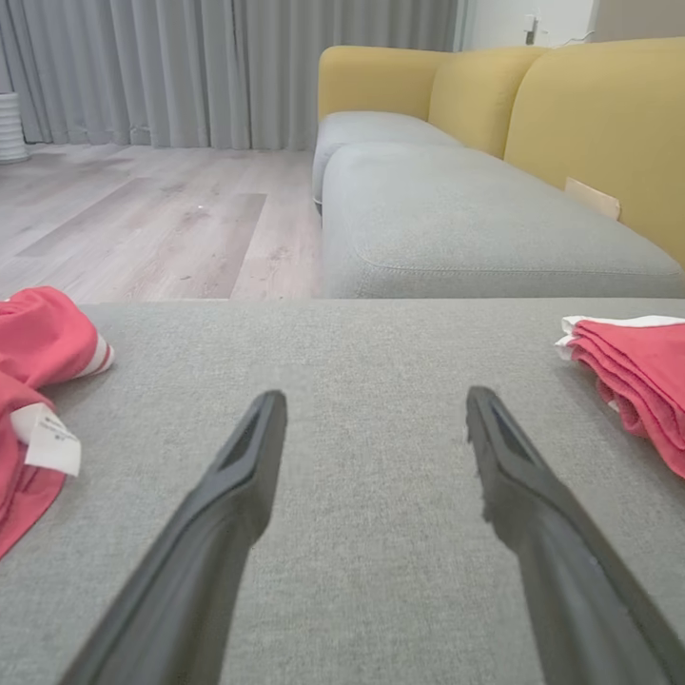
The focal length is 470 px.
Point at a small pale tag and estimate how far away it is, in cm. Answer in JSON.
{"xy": [54, 448], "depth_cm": 22.6}
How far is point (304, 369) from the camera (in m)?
0.335
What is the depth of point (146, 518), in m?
0.225
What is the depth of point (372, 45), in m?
3.265
